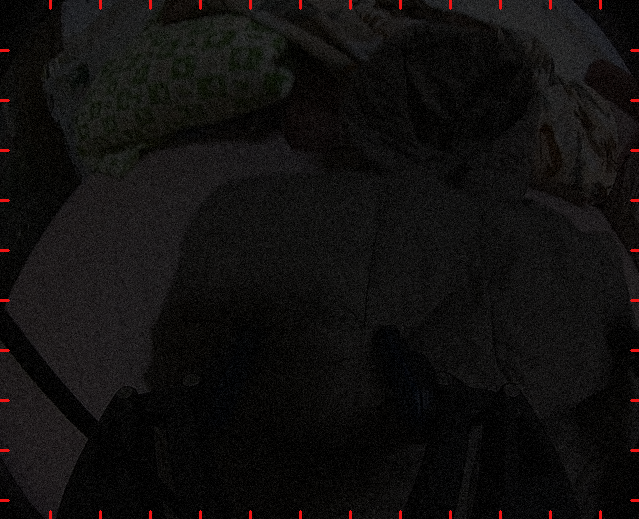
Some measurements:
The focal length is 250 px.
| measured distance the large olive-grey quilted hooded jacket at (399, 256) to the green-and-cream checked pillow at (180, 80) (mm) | 360 |
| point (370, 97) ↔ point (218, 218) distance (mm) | 192 |
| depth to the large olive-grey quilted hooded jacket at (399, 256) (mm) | 126 |
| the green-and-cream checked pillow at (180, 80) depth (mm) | 227 |
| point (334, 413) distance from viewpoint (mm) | 84 |
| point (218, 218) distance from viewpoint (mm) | 154 |
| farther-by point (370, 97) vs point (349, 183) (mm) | 41 |
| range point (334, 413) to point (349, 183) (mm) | 141 |
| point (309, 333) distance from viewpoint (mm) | 104 |
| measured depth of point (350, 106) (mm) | 223 |
